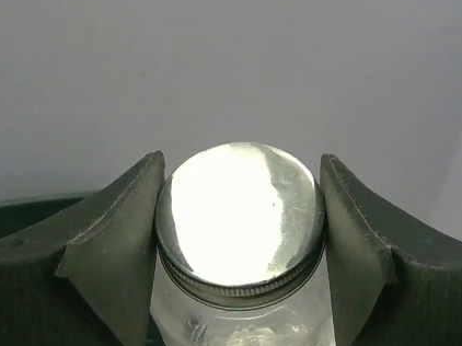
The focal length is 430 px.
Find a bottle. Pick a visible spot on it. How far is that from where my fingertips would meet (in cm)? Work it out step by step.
Where the fingertips would meet: at (243, 165), depth: about 14.9 cm
Bottle: at (241, 290), depth: about 11.0 cm
Ahead = object depth - fingertip depth = 11.0 - 14.9 = -3.9 cm
Right of the fingertips: about 0.1 cm
Down from the fingertips: about 2.7 cm
Straight-line distance = sqrt(ahead^2 + right^2 + down^2) = sqrt((-3.9)^2 + 0.1^2 + 2.7^2) = 4.7 cm
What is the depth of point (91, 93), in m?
0.553
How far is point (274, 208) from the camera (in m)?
0.123
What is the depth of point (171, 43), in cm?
56.9
